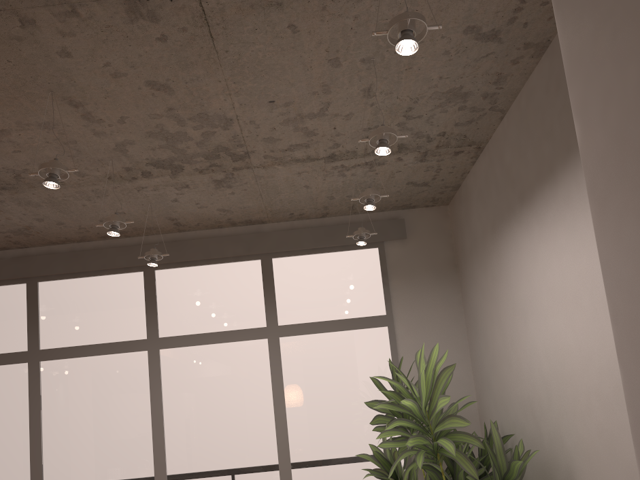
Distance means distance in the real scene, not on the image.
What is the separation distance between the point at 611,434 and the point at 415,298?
257 cm

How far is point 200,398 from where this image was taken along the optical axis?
488 cm

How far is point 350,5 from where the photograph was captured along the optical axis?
8.37 ft

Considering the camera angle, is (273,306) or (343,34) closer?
(343,34)

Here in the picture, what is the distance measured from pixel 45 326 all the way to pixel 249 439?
2.00 meters

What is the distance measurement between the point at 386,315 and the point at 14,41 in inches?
135

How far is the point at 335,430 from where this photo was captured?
4.81 meters

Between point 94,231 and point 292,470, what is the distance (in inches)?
101

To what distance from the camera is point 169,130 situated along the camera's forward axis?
343cm

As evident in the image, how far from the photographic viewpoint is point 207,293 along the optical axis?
16.8ft

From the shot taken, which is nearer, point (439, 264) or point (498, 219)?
point (498, 219)

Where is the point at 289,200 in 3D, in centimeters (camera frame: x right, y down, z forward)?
(-24, -30, 477)

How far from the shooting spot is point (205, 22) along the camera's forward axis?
2550 mm

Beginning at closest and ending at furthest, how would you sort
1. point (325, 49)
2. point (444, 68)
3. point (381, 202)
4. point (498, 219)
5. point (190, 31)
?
point (190, 31), point (325, 49), point (444, 68), point (498, 219), point (381, 202)

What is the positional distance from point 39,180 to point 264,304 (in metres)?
2.01

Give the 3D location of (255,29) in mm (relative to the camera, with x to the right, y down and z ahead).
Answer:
(-273, -882, 2634)

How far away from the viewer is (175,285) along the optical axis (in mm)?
5134

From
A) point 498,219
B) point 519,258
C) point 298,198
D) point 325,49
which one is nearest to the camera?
point 325,49

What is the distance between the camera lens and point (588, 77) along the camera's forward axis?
112cm

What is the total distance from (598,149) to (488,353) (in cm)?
355

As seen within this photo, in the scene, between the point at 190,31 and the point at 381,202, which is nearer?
the point at 190,31

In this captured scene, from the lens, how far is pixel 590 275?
2.72 m

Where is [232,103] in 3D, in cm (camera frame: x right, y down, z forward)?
(-45, -71, 321)
